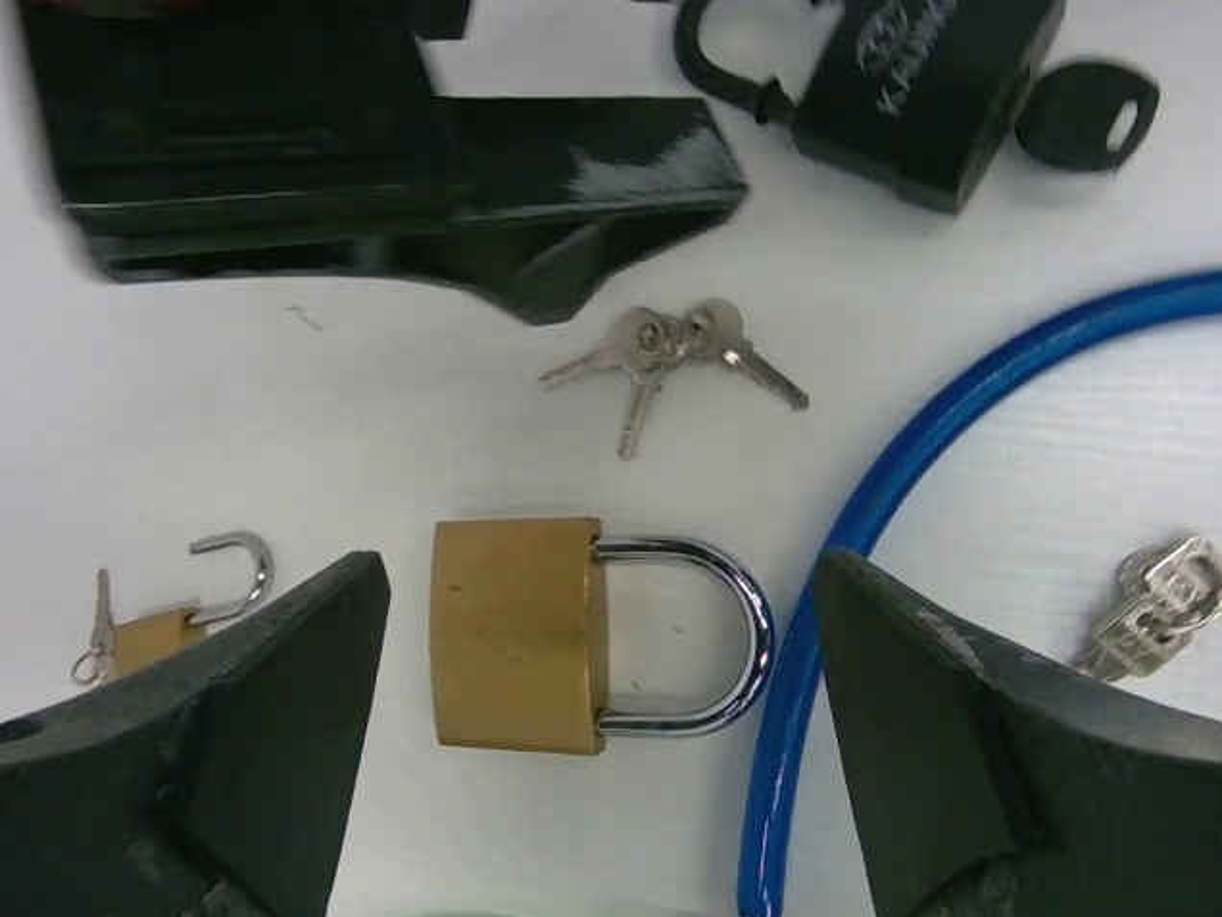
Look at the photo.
Input: How wide is the black-headed key, for grasping purposes?
Output: 0.027 meters
Input: Where along the depth axis is the black-headed key, counting from the camera?
Output: 0.192 meters
Input: What's the camera depth reading for the brass padlock?
Output: 0.235 meters
